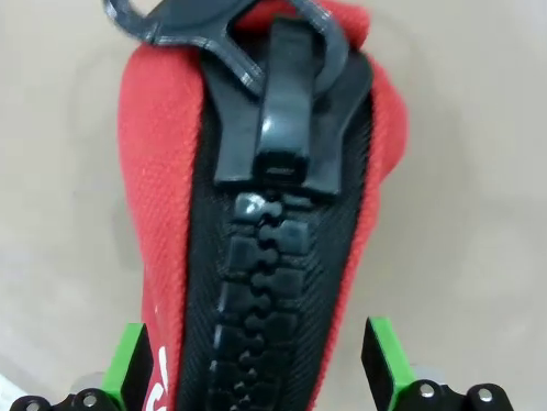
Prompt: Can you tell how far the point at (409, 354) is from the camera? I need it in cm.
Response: The point at (409, 354) lies at roughly 20 cm from the camera.

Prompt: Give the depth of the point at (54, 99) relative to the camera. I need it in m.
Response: Seen from the camera, the point at (54, 99) lies at a depth of 0.14 m.

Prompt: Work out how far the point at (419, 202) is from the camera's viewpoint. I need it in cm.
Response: The range from the camera to the point at (419, 202) is 16 cm.

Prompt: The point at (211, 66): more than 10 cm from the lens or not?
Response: no

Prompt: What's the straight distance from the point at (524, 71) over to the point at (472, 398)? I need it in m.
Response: Between the point at (524, 71) and the point at (472, 398), the distance is 0.13 m.

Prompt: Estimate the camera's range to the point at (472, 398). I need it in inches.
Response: The point at (472, 398) lies at roughly 3 in from the camera.

